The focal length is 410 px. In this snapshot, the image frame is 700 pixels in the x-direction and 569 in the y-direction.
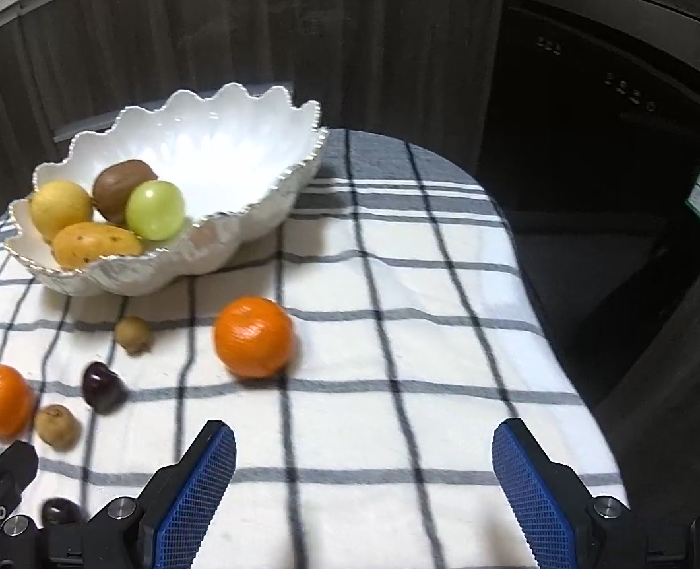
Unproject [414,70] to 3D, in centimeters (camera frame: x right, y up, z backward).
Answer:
(12.8, 44.1, -74.8)

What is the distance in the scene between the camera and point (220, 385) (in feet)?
0.733

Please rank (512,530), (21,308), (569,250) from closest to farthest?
(512,530)
(21,308)
(569,250)

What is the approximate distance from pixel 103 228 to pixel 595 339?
57.4cm

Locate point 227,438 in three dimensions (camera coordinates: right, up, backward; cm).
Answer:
(-3.5, -4.4, -10.7)

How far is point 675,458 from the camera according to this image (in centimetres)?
29.3

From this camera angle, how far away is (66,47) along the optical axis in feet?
1.966

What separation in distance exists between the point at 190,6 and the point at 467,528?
2.864 ft

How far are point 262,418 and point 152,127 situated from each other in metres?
0.349

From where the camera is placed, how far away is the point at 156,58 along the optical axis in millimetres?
672

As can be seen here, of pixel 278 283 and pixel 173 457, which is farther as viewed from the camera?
pixel 278 283

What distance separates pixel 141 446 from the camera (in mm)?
193

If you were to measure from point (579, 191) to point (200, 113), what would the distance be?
0.494m

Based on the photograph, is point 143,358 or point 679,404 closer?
point 143,358

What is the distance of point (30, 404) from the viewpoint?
199 millimetres

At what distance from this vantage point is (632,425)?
1.244ft

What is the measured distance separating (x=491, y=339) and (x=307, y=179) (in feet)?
0.543

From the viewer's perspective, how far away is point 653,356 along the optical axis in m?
0.353

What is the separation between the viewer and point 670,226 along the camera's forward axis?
318 mm

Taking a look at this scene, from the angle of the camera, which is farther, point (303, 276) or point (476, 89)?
point (476, 89)

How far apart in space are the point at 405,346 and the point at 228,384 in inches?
4.20

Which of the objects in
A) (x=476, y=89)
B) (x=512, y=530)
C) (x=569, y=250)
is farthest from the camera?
(x=476, y=89)

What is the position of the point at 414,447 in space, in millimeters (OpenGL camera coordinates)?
(33, -82, -193)
